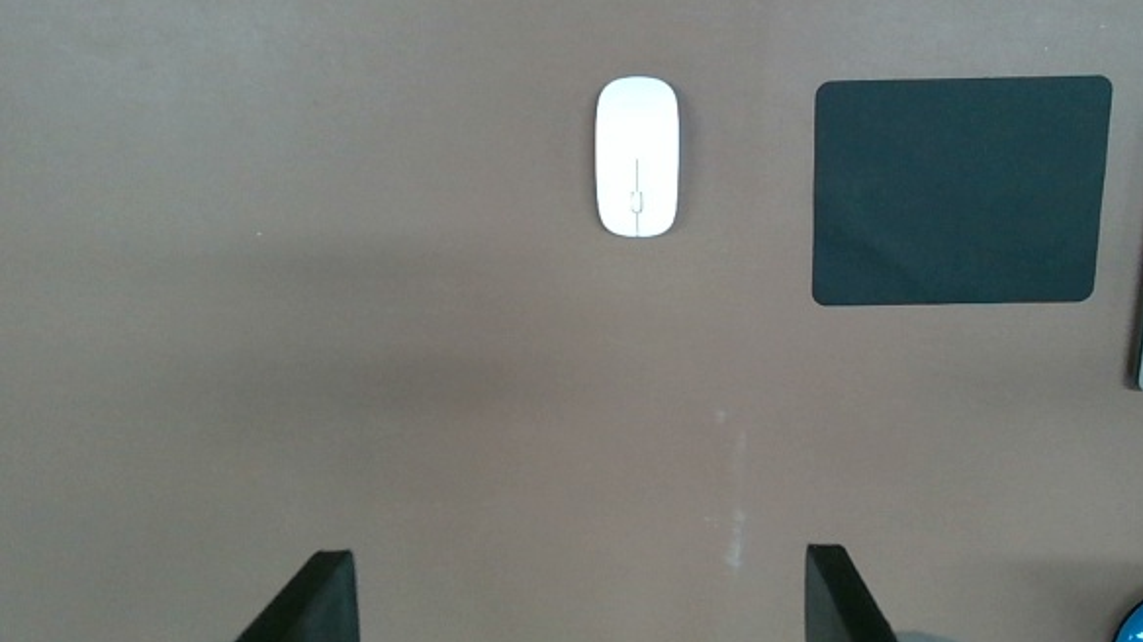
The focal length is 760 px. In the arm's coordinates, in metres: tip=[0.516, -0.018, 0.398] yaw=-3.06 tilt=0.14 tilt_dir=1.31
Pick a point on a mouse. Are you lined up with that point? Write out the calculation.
Mouse: at (637, 157)
Where the gripper would land: (643, 240)
Gap right in the picture ≈ -0.003 m
Gap up in the picture ≈ 0.061 m
Picture right, in the arm's axes = (cos(yaw), sin(yaw)) = (cos(-3.06), sin(-3.06)) = (-0.997, -0.082)
Picture up, in the arm's axes = (-sin(yaw), cos(yaw)) = (0.082, -0.997)
Move = gap right × picture right + gap up × picture up = -0.003 × (-0.997, -0.082) + 0.061 × (0.082, -0.997) = (0.008, -0.061) m
New position = tip + move = (0.516, -0.018) + (0.008, -0.061) = (0.524, -0.079) m
Length of the move = √(0.008² + (-0.061)²) = 0.062 m
Lined up (within 0.02 m)? 0.062 ≥ 0.02, so no
